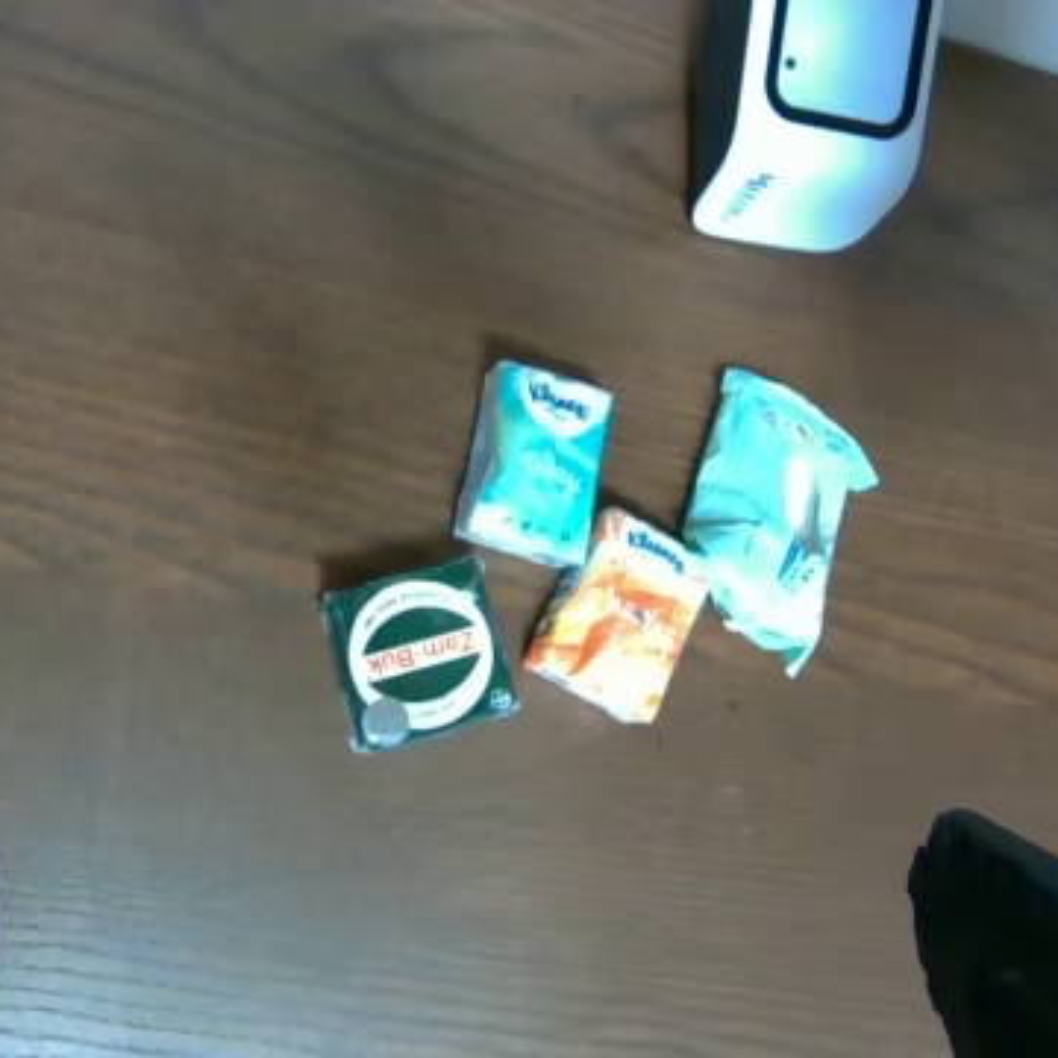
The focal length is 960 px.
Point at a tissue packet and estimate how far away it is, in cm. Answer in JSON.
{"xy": [780, 471], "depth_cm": 39.9}
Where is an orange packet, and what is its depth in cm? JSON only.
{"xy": [624, 606], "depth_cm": 37.6}
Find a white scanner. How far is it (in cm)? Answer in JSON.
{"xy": [812, 63], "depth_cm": 40.0}
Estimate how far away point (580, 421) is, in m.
0.390
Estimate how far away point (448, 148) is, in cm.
43.4
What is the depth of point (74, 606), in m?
0.361
